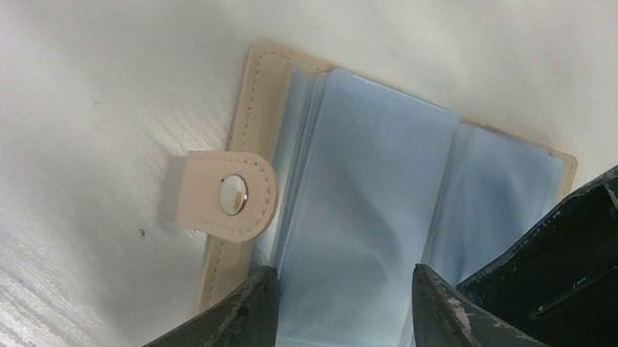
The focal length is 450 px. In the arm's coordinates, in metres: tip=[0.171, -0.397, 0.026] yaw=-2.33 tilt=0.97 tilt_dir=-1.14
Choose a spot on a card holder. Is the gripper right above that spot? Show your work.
Card holder: at (372, 207)
Spot straight below the gripper: (325, 271)
Offset right in the image ~ 0.018 m
Offset up in the image ~ 0.023 m
Image right, in the arm's axes = (cos(yaw), sin(yaw)) = (cos(-2.33), sin(-2.33)) = (-0.688, -0.725)
Image up, in the arm's axes = (-sin(yaw), cos(yaw)) = (0.725, -0.688)
Move = offset right * image right + offset up * image up = 0.018 * (-0.688, -0.725) + 0.023 * (0.725, -0.688) = (0.004, -0.029) m
New position = tip + move = (0.171, -0.397) + (0.004, -0.029) = (0.175, -0.426) m
Length of the move = sqrt(0.004**2 + (-0.029)**2) = 0.029 m
Lined up (within 0.02 m)? 0.029 >= 0.02, so no
